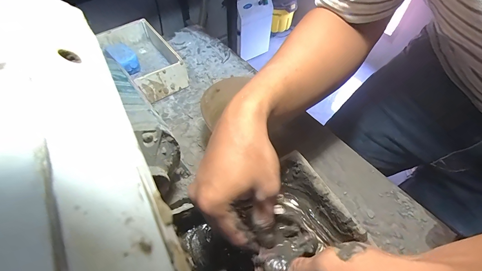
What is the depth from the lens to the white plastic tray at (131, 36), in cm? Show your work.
Opposite edges: (118, 26), (176, 92)
Actual span across the line of sight ≈ 19.1 cm
Span in the image = √((176 - 118)² + (92 - 26)²) = 88 px
Focal length ≈ 250 px
Distance = focal length × actual span / span in the image = 250 × 19.1 / 88 = 54.3 cm
